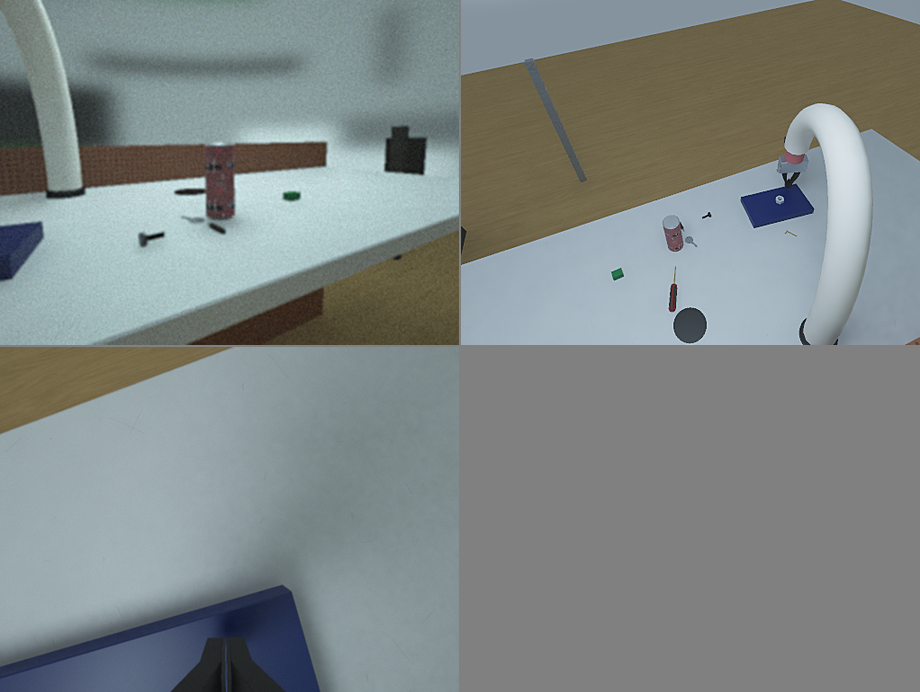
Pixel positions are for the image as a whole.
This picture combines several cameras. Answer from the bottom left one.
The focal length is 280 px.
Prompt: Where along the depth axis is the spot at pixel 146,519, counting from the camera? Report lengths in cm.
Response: 18.8 centimeters.

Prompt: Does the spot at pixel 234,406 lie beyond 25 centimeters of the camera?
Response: No.

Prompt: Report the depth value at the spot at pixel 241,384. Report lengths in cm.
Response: 19.7 centimeters.

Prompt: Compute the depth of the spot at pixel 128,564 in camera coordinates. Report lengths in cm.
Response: 18.5 centimeters.

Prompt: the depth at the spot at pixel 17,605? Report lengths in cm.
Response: 18.1 centimeters.

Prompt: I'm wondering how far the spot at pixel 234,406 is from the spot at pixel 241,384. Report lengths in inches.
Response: 0.7 inches.

